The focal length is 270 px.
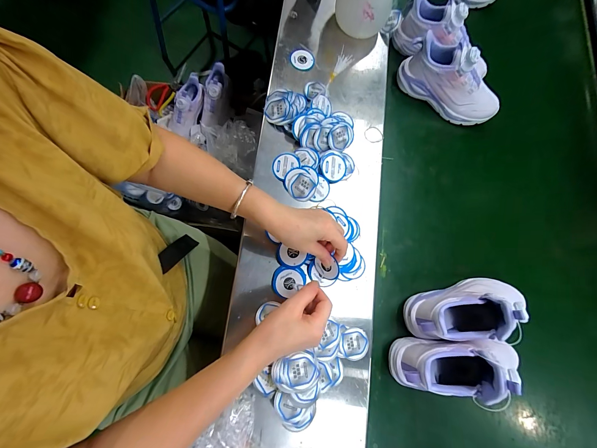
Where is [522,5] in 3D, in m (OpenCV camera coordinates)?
(0.629, -0.614, 0.753)

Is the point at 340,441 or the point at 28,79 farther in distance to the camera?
the point at 340,441

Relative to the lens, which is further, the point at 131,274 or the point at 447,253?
the point at 447,253

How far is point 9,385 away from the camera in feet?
0.630

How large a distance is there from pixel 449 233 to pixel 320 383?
36.5 cm

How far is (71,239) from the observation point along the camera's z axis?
246 millimetres

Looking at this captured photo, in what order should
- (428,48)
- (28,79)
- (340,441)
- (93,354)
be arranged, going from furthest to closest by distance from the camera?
(428,48) → (340,441) → (93,354) → (28,79)

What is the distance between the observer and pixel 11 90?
0.194m

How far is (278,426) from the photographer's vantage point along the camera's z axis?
1.300 feet

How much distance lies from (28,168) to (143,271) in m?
0.144

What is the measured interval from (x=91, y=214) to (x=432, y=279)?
1.720 ft

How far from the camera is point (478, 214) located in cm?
53.8

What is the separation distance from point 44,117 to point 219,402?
1.029 feet

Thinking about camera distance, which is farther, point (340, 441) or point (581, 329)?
point (581, 329)

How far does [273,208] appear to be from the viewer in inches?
14.28

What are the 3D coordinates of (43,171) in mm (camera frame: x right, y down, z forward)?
(-206, -42, 217)

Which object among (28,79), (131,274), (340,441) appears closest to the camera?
(28,79)

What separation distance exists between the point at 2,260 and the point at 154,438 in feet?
0.731

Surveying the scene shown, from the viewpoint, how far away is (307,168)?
18.56 inches

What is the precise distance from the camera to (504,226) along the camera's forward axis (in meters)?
0.544

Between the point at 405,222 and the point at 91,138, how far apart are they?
48.9 centimetres

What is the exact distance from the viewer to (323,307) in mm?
343

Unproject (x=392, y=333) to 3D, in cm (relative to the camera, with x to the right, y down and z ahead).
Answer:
(16.7, 19.5, 47.7)
